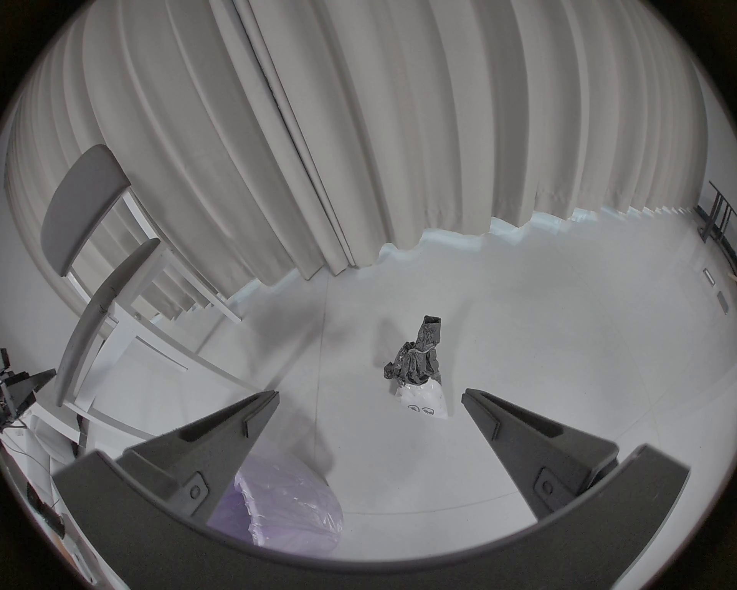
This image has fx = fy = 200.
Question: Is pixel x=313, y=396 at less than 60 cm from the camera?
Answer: yes

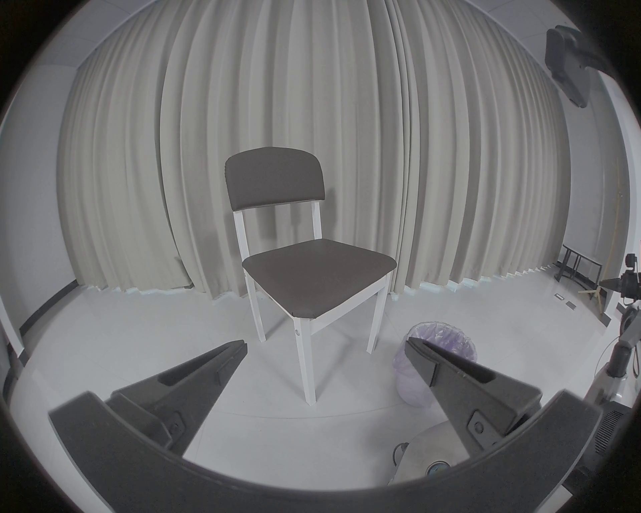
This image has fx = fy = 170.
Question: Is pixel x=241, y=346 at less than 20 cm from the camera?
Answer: yes

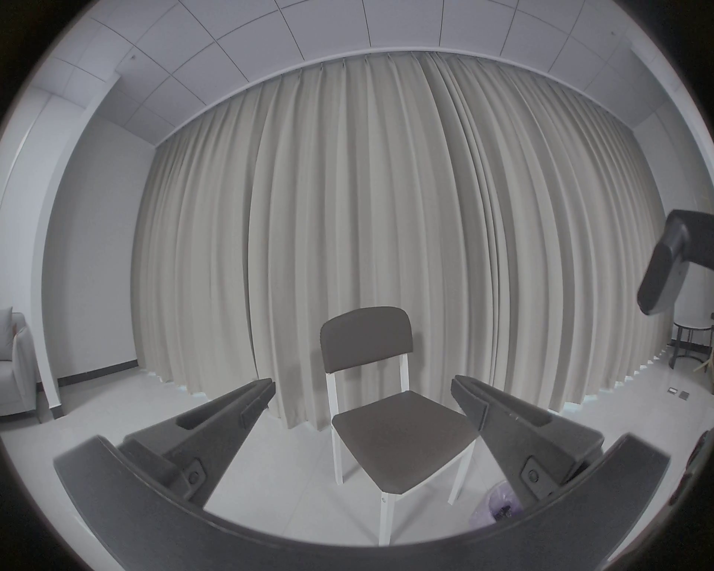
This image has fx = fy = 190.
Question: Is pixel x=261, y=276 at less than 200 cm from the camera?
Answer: yes

